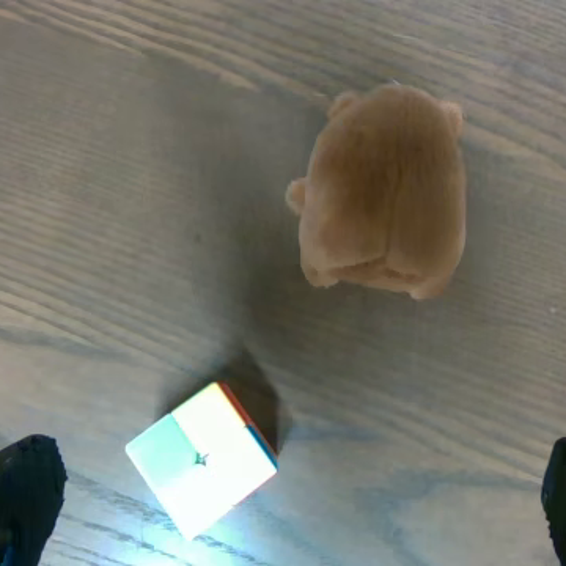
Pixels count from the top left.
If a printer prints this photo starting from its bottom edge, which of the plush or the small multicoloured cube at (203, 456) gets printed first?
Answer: the small multicoloured cube
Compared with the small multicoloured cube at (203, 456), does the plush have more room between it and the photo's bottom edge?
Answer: yes
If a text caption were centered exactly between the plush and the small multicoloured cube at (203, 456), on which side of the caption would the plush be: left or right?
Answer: right
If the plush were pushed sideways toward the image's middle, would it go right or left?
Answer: left
